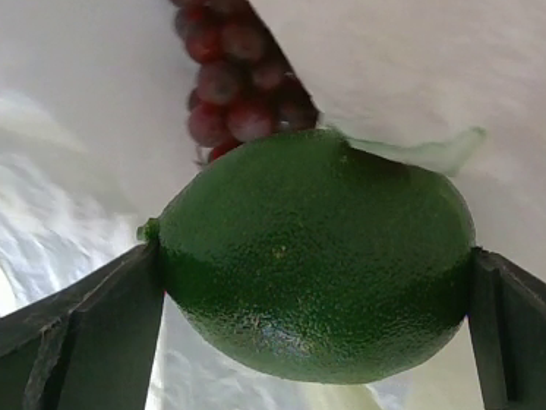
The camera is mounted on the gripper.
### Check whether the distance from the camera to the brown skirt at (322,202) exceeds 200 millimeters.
can't see any brown skirt

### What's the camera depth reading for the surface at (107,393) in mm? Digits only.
105

